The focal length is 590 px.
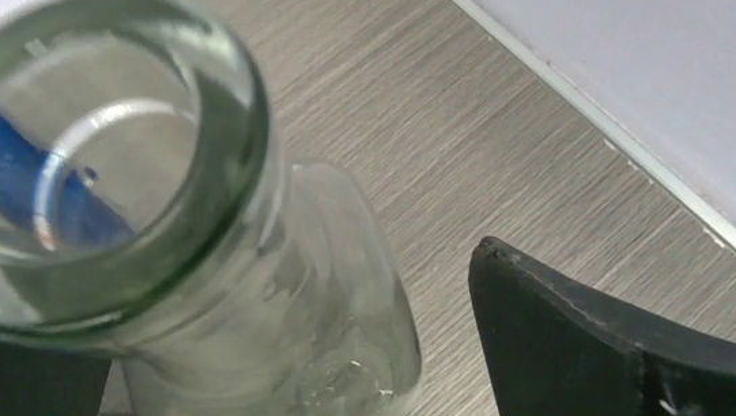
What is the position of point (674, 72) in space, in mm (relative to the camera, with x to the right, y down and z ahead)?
(144, -65, 291)

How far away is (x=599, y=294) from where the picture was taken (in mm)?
108

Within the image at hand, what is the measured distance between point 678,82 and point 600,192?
0.206ft

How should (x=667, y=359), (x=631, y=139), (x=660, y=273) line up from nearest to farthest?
(x=667, y=359), (x=660, y=273), (x=631, y=139)

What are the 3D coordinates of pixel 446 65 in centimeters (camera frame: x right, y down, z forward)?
(4.3, -8.0, 33.4)

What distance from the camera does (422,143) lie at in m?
0.319

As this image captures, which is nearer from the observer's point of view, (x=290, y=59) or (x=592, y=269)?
(x=592, y=269)

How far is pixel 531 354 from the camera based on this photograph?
0.116m

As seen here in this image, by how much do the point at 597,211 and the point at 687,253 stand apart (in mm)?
44

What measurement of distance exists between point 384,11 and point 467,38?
5.1cm

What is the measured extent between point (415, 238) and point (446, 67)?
10.2 centimetres

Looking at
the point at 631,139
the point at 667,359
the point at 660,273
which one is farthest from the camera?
the point at 631,139

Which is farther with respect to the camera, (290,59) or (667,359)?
(290,59)

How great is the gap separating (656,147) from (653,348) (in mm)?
268

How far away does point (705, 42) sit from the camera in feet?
0.873

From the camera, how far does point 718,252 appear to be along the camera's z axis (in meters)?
0.300

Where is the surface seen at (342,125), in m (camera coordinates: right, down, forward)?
(-0.015, -0.046, 0.323)

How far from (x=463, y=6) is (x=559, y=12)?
0.067 m

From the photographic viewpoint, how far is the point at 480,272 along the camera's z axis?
147 mm

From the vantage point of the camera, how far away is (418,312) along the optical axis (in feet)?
0.954

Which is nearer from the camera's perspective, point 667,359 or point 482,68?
point 667,359

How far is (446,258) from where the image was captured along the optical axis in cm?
29.9

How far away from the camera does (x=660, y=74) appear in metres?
0.297
